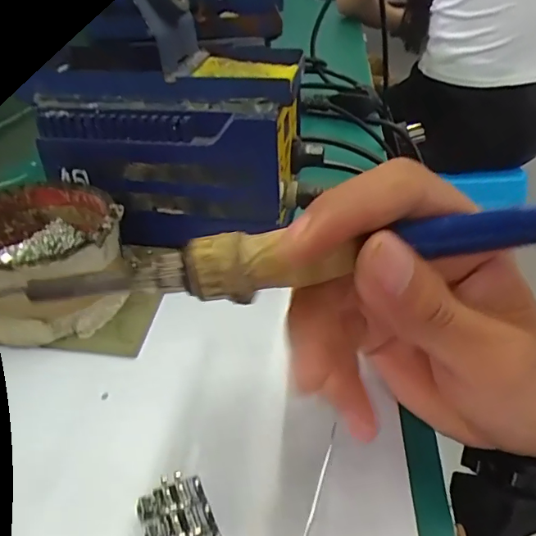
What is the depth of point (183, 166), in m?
0.26
